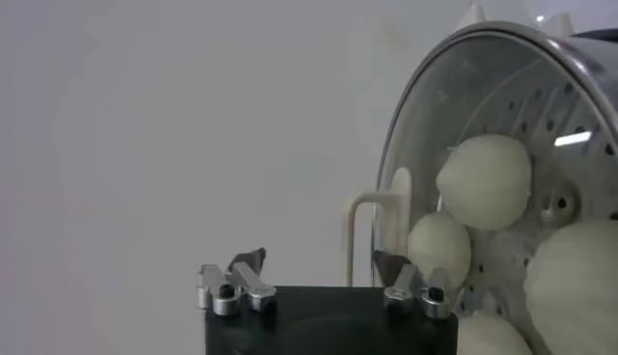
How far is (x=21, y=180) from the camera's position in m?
0.499

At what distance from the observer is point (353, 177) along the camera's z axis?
53.4 cm

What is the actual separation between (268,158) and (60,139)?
333 millimetres

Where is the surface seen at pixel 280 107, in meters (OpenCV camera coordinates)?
(-0.049, -0.116, 0.516)

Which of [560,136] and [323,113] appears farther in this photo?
[323,113]

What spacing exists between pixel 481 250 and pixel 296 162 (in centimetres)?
31.9

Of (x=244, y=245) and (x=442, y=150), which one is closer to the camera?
(x=442, y=150)

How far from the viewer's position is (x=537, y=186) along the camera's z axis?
0.227 m

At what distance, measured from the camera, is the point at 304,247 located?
525 millimetres

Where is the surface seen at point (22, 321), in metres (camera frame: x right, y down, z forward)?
(-0.459, 0.228, 0.503)

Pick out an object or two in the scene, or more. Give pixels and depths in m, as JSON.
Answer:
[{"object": "cream-white steamed baozi", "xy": [485, 180], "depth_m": 0.236}]

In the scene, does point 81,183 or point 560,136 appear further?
point 81,183

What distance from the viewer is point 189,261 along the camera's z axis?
51.6 cm

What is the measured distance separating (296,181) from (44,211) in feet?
1.331

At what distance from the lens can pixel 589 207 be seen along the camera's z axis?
18.7 centimetres

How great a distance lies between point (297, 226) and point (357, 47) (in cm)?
31.1

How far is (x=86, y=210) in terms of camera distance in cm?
50.7

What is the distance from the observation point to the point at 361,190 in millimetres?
534
